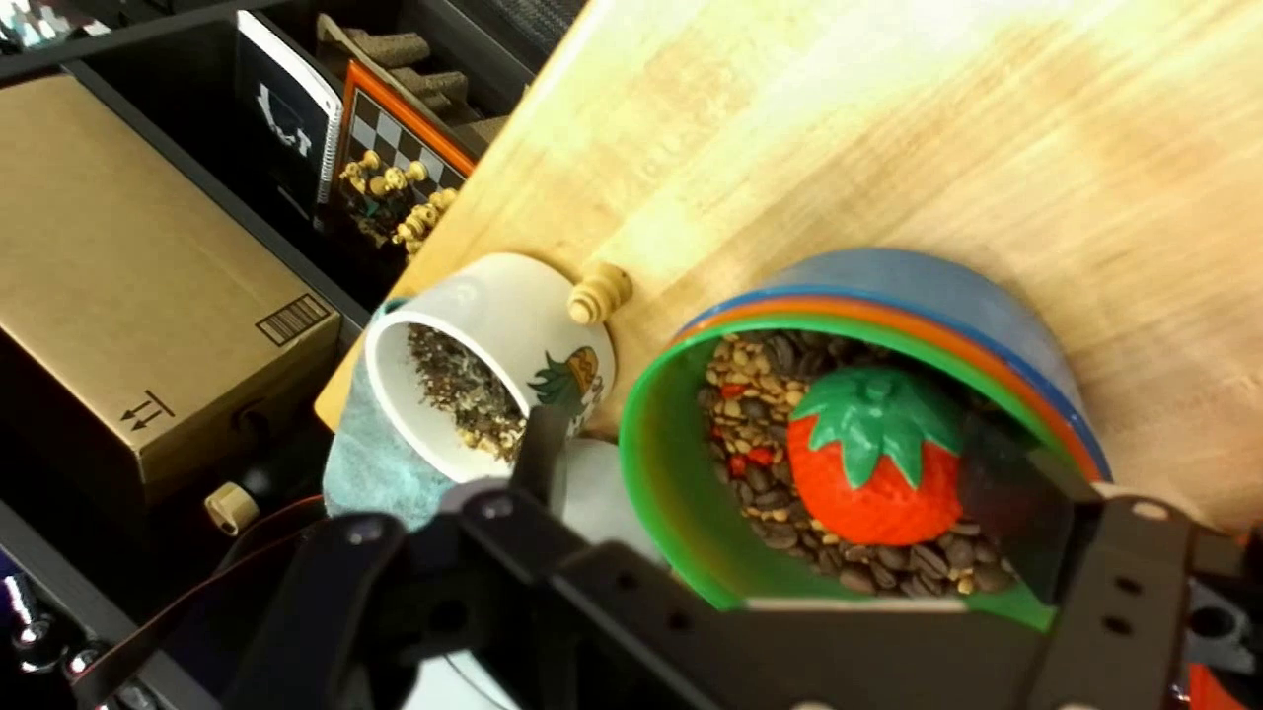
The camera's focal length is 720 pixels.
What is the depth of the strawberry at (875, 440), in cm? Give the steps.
Physical size ≈ 4.6 cm
Endpoints: (871, 543), (879, 367)
Apparent size = sqrt((879 - 871)^2 + (543 - 367)^2) = 176 px
Distance = focal length * physical size / apparent size = 720 * 4.6 / 176 = 18.8 cm
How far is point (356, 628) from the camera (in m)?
0.087
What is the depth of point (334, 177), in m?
1.201
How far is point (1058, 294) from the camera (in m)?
0.184
